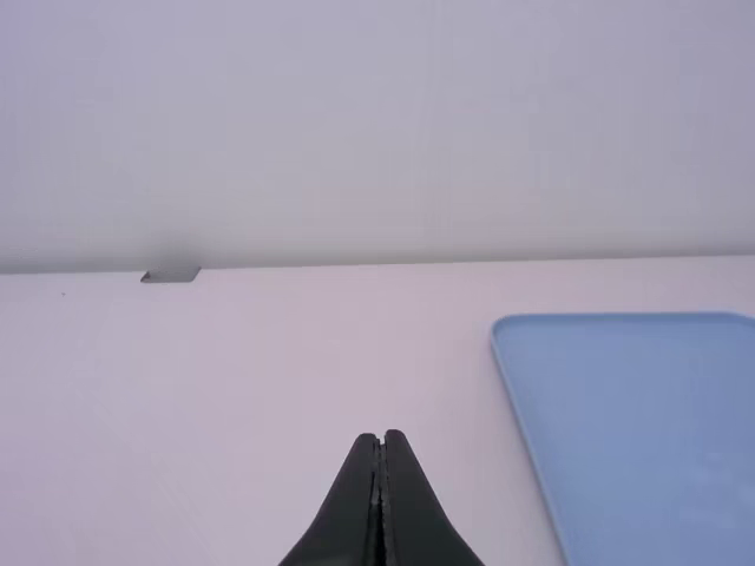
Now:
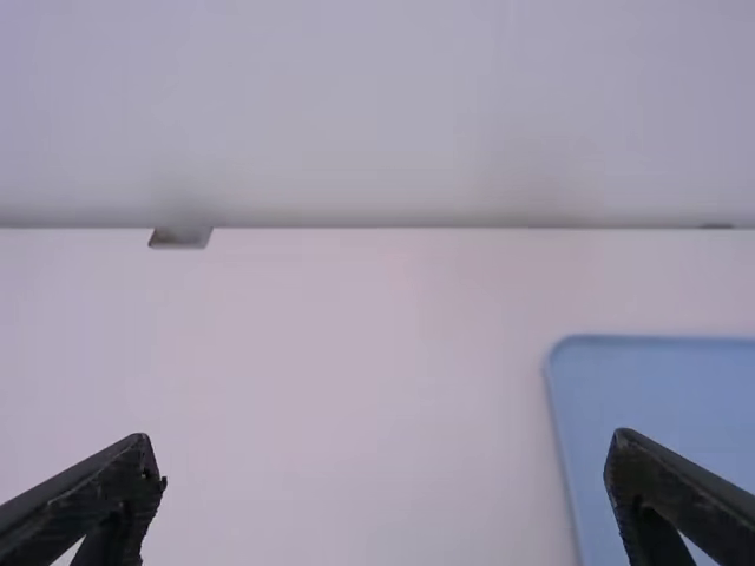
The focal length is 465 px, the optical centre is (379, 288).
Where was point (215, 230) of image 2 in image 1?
[202, 270]
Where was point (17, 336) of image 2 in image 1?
[10, 342]
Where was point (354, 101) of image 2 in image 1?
[323, 154]
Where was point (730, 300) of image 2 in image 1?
[637, 294]
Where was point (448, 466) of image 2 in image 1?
[410, 407]
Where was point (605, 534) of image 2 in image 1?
[553, 444]
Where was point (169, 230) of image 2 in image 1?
[160, 271]
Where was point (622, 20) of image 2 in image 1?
[509, 90]
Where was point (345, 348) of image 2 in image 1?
[315, 336]
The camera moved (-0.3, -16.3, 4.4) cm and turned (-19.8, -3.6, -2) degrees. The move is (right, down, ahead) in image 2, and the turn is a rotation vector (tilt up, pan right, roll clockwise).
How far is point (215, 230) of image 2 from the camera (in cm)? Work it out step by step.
In image 1: (202, 270)
Lens distortion: small
Without the rotation = (202, 270) rotated by (19.8, 3.6, 2) degrees = (226, 96)
Disparity in y = 96 - 230 = -134 px
Pixels from centre = 96 - 288 = -192 px
Depth = (focal length * move down - pixels from centre * move ahead) / disparity = (465 * (-16.3) - (-192) * 4.4) / (-134) = (-7579.5 - (-844.8)) / (-134) = -6734.7 / (-134) = 50.3 cm
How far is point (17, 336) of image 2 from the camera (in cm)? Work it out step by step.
In image 1: (10, 342)
Lens distortion: small
Without the rotation = (10, 342) rotated by (19.8, 3.6, 2) degrees = (48, 168)
Disparity in y = 168 - 336 = -168 px
Pixels from centre = 168 - 288 = -120 px
Depth = (focal length * move down - pixels from centre * move ahead) / disparity = (465 * (-16.3) - (-120) * 4.4) / (-168) = (-7579.5 - (-528)) / (-168) = -7051.5 / (-168) = 42.0 cm
